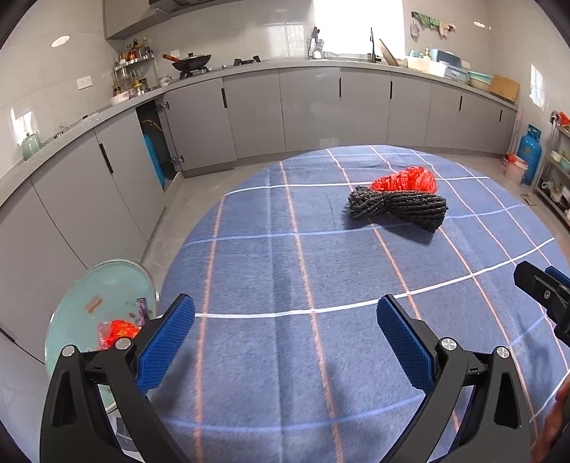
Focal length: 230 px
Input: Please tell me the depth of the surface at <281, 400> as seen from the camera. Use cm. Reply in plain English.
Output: Along the camera's viewing axis, the surface at <281, 400> is 12.2 centimeters out.
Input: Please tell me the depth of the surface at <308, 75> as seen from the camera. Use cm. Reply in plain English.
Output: Along the camera's viewing axis, the surface at <308, 75> is 128.8 centimeters out.
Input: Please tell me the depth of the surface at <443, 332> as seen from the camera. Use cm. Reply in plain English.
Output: Along the camera's viewing axis, the surface at <443, 332> is 14.6 centimeters out.
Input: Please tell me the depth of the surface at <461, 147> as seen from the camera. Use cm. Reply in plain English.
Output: Along the camera's viewing axis, the surface at <461, 147> is 170.8 centimeters out.
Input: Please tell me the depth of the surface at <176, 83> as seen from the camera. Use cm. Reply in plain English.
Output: Along the camera's viewing axis, the surface at <176, 83> is 118.6 centimeters out.
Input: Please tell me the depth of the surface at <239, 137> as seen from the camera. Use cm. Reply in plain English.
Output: Along the camera's viewing axis, the surface at <239, 137> is 155.7 centimeters out.
